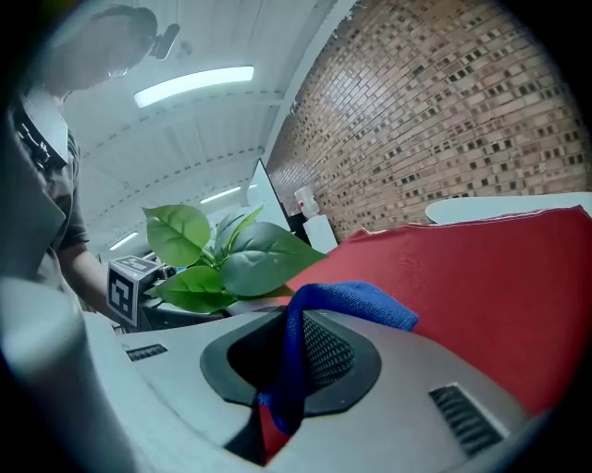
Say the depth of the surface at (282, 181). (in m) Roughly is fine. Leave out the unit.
3.30
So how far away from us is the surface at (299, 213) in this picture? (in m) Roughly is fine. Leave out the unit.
2.82
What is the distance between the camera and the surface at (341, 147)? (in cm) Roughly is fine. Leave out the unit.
150
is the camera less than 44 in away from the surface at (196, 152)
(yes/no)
no
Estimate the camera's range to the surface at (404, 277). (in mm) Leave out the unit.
207
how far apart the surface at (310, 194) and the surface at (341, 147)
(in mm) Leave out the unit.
894
